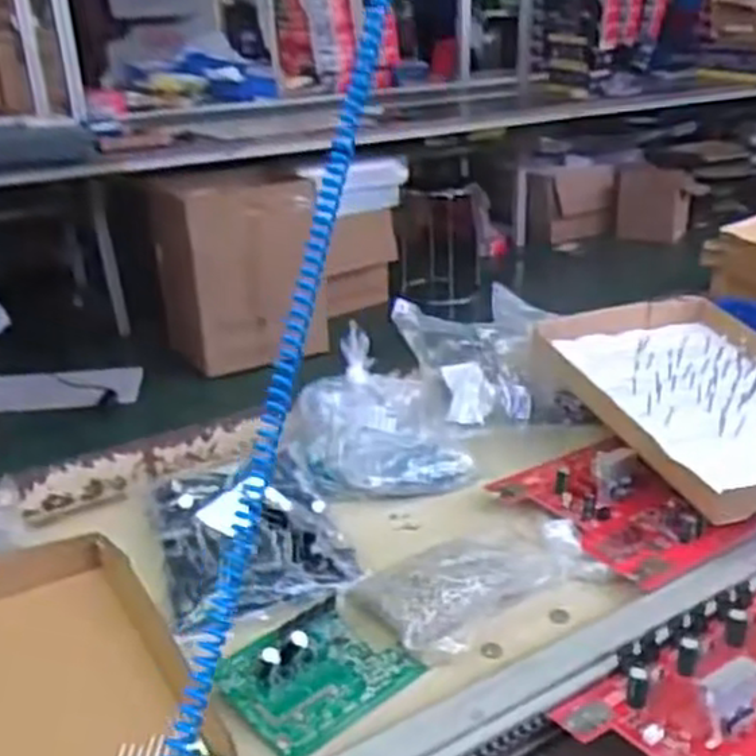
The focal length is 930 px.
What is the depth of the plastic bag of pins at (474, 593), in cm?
76.7
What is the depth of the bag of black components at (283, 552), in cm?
79.8
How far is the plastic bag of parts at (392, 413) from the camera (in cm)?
92.8
